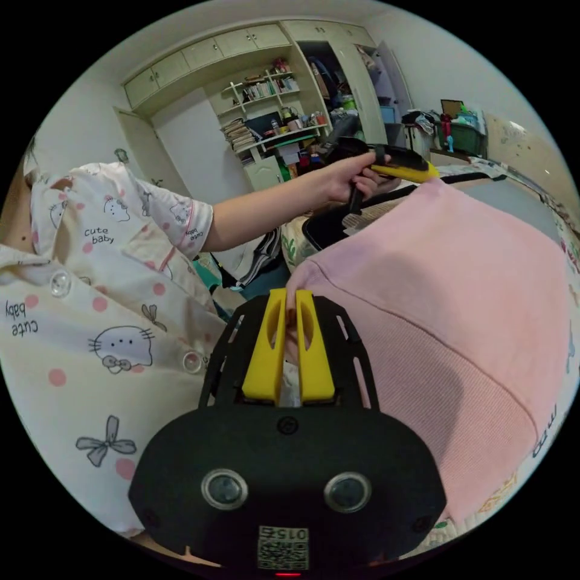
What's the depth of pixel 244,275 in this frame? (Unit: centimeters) About 72.9 centimeters from the camera.
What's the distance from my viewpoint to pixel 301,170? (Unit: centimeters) Roughly 226.2 centimeters from the viewpoint.
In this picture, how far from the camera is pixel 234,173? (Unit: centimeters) Pixel 234,173 sits about 235.8 centimeters away.
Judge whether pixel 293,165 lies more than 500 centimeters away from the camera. No
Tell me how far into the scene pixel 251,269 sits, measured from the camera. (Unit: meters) The camera is 0.721 meters from pixel 251,269.
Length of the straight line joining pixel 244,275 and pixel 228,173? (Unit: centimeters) ~265.2 centimeters
